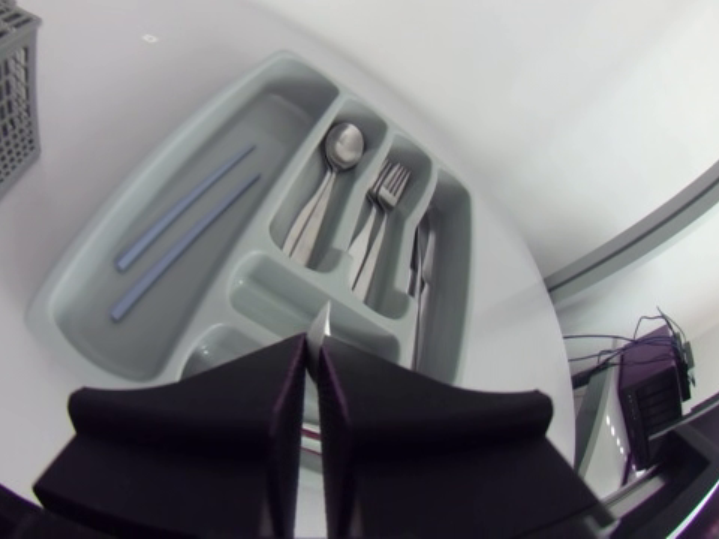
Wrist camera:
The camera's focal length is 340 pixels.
Is the fork seen at (382, 202) farther from the camera than the spot at (581, 280), or is it the other way around? Tell me briefly. The spot at (581, 280) is more distant.
Say the depth of the knife seen at (423, 270). Tell me briefly. 14 inches.
Tell me the distance from the viewpoint to the spoon seen at (333, 166). Tell me briefly. The spoon seen at (333, 166) sits about 13 inches away.
